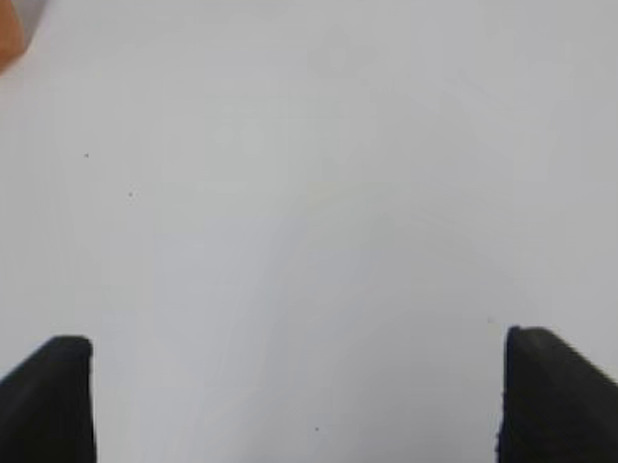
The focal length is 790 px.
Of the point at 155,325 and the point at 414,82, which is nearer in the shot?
the point at 155,325

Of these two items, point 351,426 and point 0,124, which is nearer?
point 351,426

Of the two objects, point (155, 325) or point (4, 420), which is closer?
point (4, 420)

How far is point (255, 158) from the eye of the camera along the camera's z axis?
40.2 centimetres

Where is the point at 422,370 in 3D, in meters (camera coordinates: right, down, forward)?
(0.050, 0.061, 0.346)

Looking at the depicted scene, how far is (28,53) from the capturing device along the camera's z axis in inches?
16.90

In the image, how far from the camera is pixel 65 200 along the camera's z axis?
0.38 metres

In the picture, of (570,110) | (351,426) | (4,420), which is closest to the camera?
(4,420)

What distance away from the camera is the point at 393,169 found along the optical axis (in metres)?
0.40

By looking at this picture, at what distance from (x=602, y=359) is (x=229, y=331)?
16.7 centimetres

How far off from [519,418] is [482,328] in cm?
25.1

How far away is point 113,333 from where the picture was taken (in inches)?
13.65

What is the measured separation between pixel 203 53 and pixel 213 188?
0.09 metres

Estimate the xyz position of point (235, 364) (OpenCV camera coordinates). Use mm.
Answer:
(-32, 58, 343)

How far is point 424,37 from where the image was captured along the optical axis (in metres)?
0.45

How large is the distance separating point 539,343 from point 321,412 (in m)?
0.23

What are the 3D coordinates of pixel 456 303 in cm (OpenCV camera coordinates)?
(6.8, 3.3, 36.4)

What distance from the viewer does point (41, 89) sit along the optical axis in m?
0.42

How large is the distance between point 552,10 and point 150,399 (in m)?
0.33

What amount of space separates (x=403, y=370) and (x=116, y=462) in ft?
0.41

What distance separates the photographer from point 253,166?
15.69 inches

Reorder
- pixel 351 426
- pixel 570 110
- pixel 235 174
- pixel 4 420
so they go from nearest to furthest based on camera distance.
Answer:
pixel 4 420 < pixel 351 426 < pixel 235 174 < pixel 570 110

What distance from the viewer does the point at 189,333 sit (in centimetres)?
34.9
